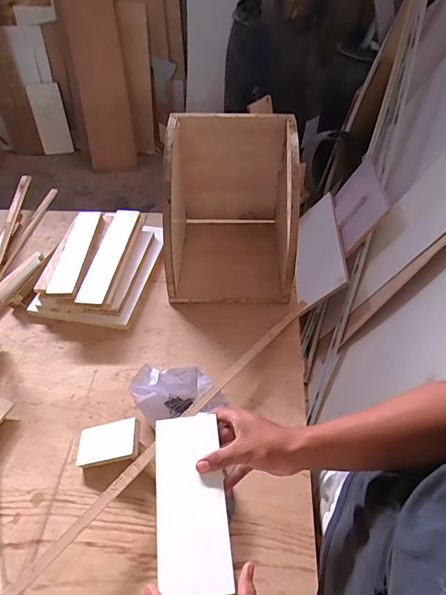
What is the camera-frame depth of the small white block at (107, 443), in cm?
66.0
